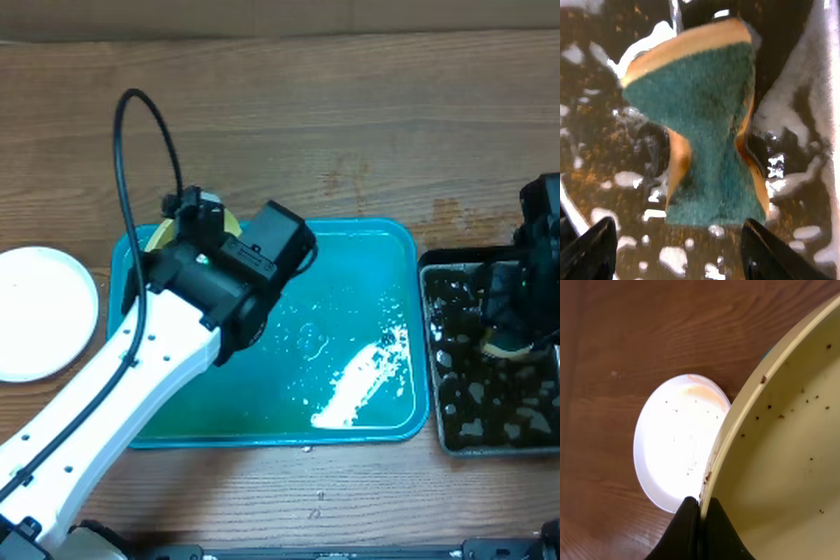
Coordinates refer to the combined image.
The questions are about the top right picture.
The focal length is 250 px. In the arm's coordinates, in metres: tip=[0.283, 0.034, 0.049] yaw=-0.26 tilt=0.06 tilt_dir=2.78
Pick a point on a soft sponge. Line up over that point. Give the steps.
Soft sponge: pixel (703, 132)
Where the gripper would land: (681, 186)
Offset right in the picture ~ 0.010 m
Offset up in the picture ~ 0.029 m
Picture right, in the arm's axes = (cos(yaw), sin(yaw)) = (cos(-0.26), sin(-0.26)) = (0.966, -0.257)
Picture up, in the arm's axes = (-sin(yaw), cos(yaw)) = (0.257, 0.966)
Move = offset right * picture right + offset up * picture up = 0.010 * (0.966, -0.257) + 0.029 * (0.257, 0.966) = (0.017, 0.025) m
New position = tip + move = (0.283, 0.034) + (0.017, 0.025) = (0.300, 0.059) m
Length of the move = sqrt(0.017**2 + 0.025**2) = 0.030 m
Lined up already (within 0.02 m)? 0.030 >= 0.02, so no
